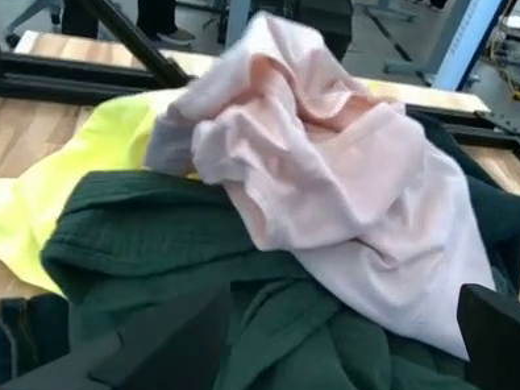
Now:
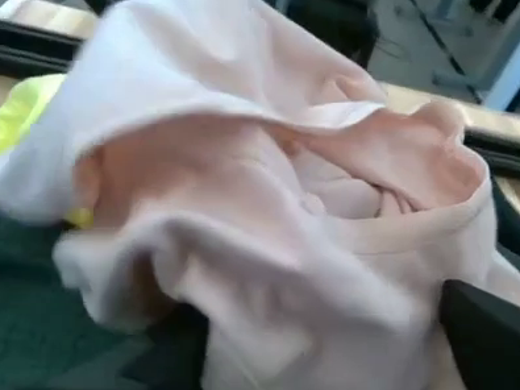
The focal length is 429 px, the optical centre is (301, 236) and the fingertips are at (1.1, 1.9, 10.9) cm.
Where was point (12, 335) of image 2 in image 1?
[194, 235]
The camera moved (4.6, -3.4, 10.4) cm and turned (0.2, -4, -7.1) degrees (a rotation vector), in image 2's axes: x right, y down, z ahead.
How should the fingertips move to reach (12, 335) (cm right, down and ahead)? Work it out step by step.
In image 1: (194, 235)
Lens distortion: small
Corrected for the turn = (194, 235) rotated by (-0.2, 4, 7.1) degrees = (226, 225)
Disparity in x = 226 − 12 = 214 px
Pixels from centre = 226 − 301 = -75 px
Depth = (focal length × move right − pixels from centre × move ahead) / disparity = (429 × 4.6 − (-75) × 10.4) / 214 = (1973.4 − (-780)) / 214 = 2753.4 / 214 = 12.9 cm
Right of the camera = (x − centre x) × depth / focal length = (12 − 301) × 12.9 / 429 = -8.7 cm
Down from the camera = (y − centre y) × depth / focal length = (335 − 236) × 12.9 / 429 = 3.0 cm
Offset = (right, down, depth) − fingertips = (-8.7, 3.0, 12.9) − (1.1, 1.9, 10.9) = (-9.8, 1.1, 2.0) cm
Is that point where the fingertips would close? no
